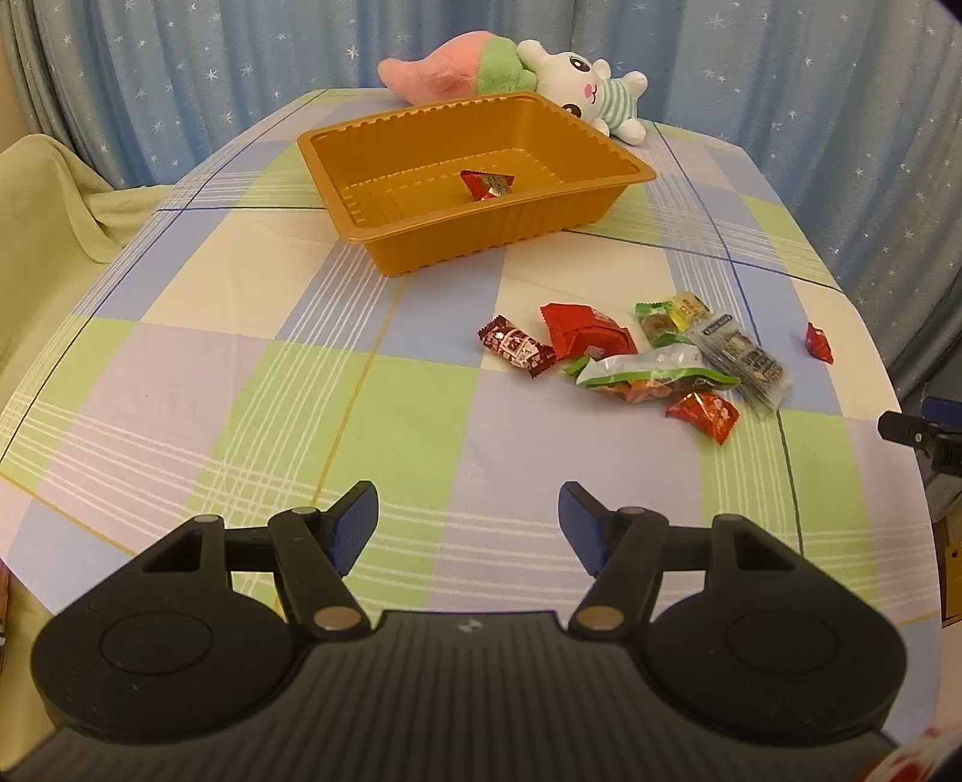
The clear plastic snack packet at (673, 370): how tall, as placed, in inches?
1.1 in

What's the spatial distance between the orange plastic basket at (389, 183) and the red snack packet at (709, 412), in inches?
14.4 in

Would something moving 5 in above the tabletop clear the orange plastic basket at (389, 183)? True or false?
true

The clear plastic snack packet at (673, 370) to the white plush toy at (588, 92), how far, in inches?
17.0 in

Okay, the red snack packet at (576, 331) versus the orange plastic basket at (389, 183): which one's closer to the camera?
the red snack packet

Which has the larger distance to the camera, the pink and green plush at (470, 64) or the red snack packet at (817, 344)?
the pink and green plush

